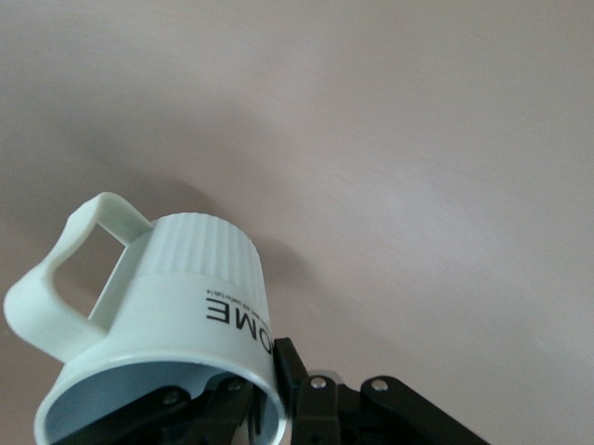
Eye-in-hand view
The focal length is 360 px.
pixel of the cup:
(187,288)
